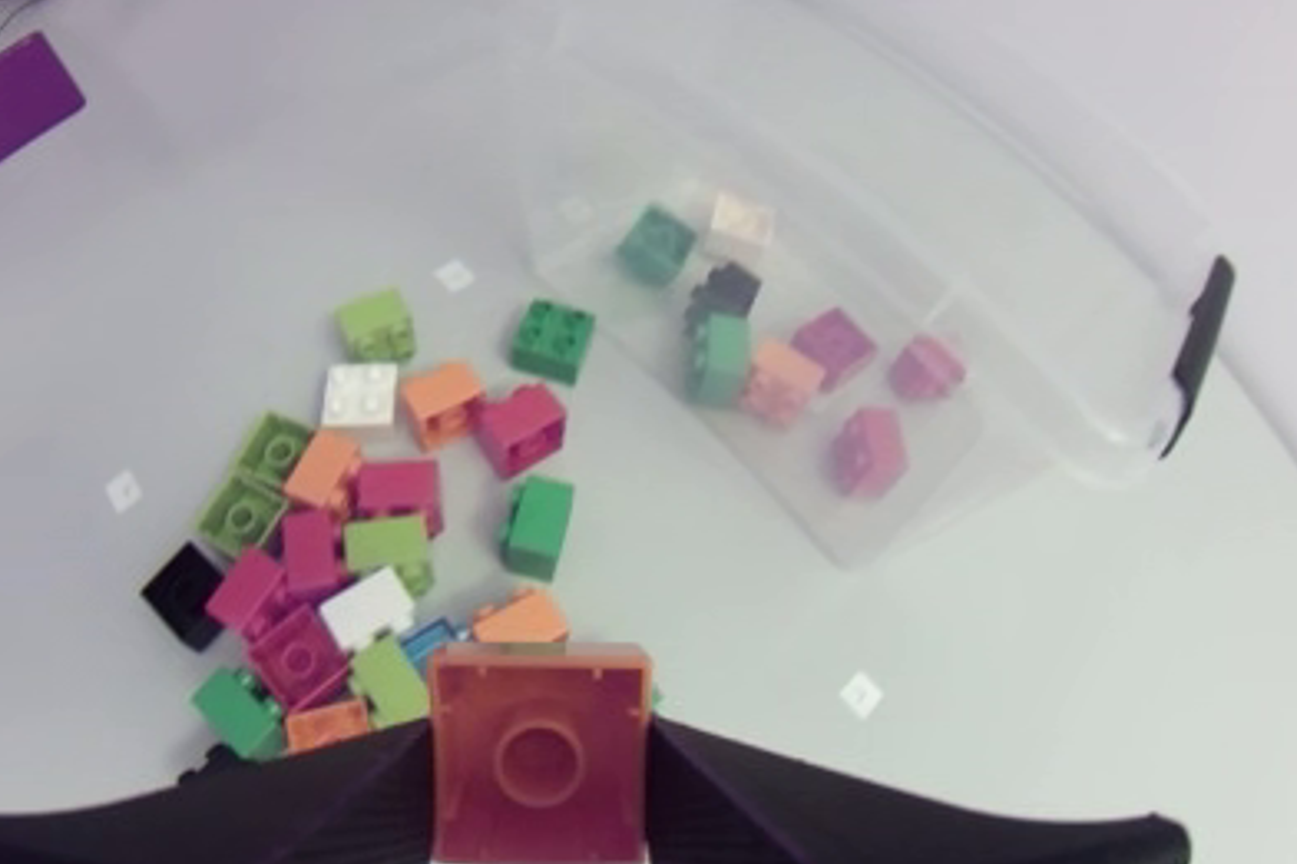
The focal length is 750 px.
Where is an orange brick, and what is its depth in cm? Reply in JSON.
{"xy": [441, 395], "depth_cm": 30.7}
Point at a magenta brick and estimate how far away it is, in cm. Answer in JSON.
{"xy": [398, 481], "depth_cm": 29.0}
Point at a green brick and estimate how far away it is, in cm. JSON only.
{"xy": [554, 332], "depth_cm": 33.8}
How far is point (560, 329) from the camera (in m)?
0.338
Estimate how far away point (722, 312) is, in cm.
26.6
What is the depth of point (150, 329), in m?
0.353
